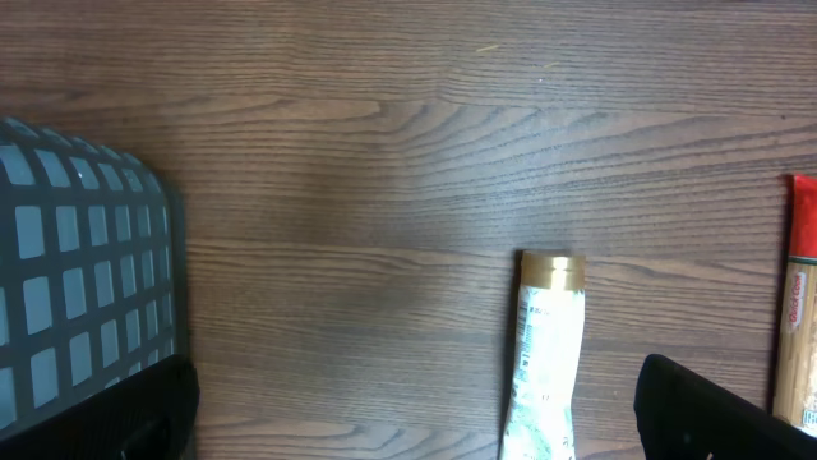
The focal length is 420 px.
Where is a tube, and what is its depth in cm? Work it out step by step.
Location: (538, 438)
Endpoints: (516, 355), (577, 359)
Span in the image = sqrt((577 - 516)^2 + (359 - 355)^2) = 61 px
True span: about 4.5 cm
Distance = focal length * true span / span in the image = 420 * 4.5 / 61 = 31.0 cm
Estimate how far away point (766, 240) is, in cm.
34.8
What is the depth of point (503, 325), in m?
0.365
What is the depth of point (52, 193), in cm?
21.7
